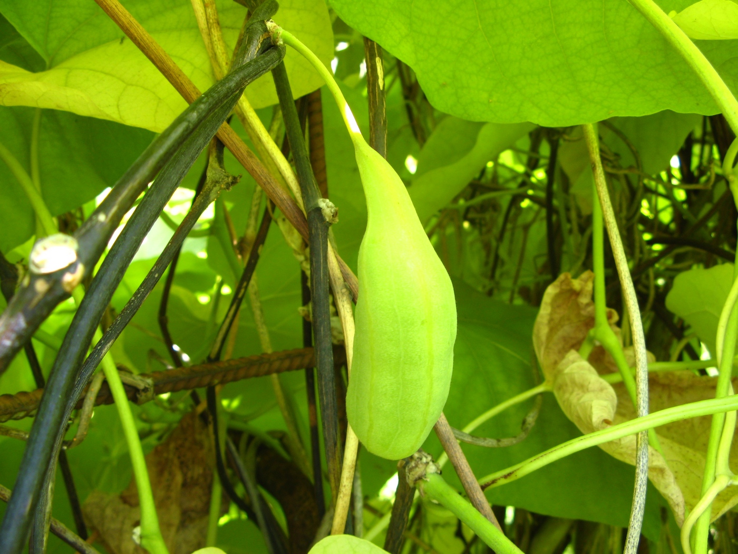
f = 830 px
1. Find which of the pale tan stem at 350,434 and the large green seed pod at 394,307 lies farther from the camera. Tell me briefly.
Looks like the pale tan stem.
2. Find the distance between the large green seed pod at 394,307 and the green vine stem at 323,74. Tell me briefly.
Approximately 7.3 centimeters.
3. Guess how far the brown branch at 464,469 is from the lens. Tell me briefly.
Roughly 26.4 centimeters.
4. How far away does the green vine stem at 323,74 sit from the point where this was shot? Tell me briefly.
23.1 centimeters, roughly.
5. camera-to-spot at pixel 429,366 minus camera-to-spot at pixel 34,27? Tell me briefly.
About -11.9 centimeters.
